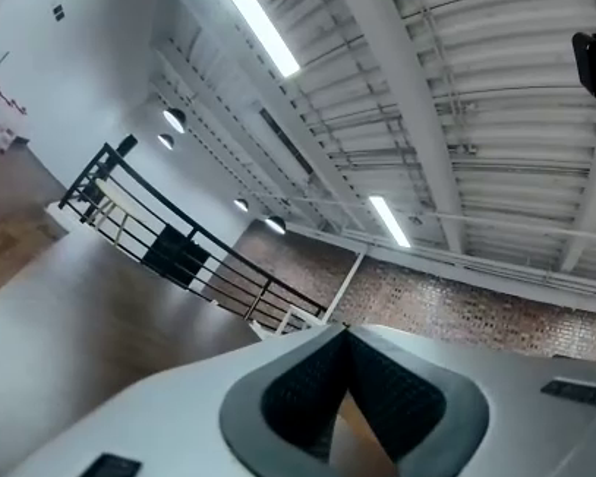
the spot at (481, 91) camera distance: 3.9 ft
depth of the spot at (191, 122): 17.3 ft
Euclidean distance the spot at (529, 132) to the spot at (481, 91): 2.0 ft
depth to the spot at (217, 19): 6.5 ft
